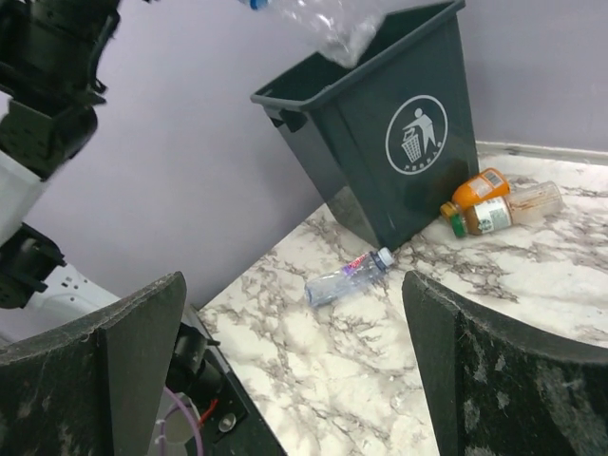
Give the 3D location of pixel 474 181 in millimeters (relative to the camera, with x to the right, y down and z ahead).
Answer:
(305, -89, 674)

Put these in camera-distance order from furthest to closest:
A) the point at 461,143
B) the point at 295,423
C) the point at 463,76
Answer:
1. the point at 461,143
2. the point at 463,76
3. the point at 295,423

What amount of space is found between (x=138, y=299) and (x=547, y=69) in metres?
0.791

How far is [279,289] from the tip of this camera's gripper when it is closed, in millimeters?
660

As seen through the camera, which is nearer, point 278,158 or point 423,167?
point 423,167

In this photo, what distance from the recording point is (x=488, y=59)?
729 mm

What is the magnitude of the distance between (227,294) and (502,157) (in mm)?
681

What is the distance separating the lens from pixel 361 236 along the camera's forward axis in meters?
0.781

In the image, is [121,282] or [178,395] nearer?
[178,395]

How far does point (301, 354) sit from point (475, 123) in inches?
25.58

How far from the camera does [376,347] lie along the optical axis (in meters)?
0.580

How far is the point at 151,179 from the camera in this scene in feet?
2.564

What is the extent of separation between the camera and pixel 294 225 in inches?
39.37

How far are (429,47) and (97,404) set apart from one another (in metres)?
0.618

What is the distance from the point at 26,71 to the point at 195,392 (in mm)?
512

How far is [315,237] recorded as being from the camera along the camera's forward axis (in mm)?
882

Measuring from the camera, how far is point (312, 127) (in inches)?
22.27

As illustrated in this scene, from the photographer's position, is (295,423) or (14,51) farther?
(295,423)

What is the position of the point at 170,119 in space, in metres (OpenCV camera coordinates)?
(-0.283, -0.231, 0.769)

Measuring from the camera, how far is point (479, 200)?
65.9cm

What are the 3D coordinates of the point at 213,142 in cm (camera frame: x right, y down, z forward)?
(-20.8, -19.7, 82.8)

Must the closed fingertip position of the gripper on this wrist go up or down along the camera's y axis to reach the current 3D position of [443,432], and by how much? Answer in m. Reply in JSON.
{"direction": "down", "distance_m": 0.038}

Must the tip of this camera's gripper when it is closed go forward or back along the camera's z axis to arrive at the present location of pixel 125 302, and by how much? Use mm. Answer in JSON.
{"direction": "back", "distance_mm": 40}

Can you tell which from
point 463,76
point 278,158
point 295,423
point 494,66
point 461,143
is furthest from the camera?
point 278,158

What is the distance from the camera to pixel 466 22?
714 mm

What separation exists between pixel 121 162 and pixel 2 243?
34.0cm

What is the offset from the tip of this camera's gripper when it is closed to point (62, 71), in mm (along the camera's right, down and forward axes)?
(-203, -155, 164)
